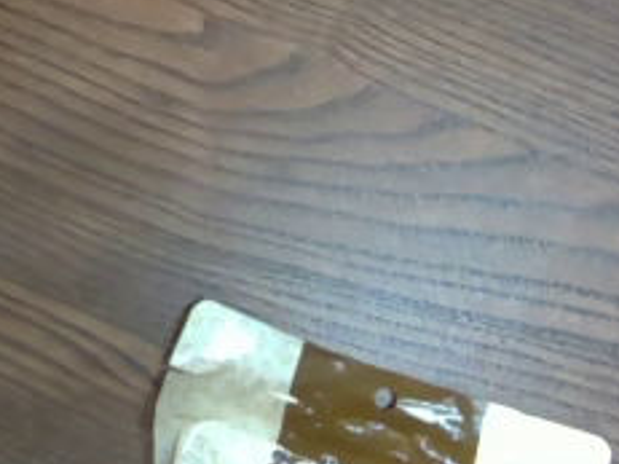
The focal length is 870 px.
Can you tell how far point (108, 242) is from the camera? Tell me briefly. Looks like 31.9 centimetres.
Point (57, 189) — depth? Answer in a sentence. I'd say 31.8 centimetres.
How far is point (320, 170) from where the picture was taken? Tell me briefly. Close to 33.5 centimetres.
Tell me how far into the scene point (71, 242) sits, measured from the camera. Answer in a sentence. I'd say 31.7 centimetres.
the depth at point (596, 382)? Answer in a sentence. The depth is 34.5 centimetres.
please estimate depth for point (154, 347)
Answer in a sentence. The depth is 31.9 centimetres.
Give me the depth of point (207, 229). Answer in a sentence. That's 32.6 centimetres.
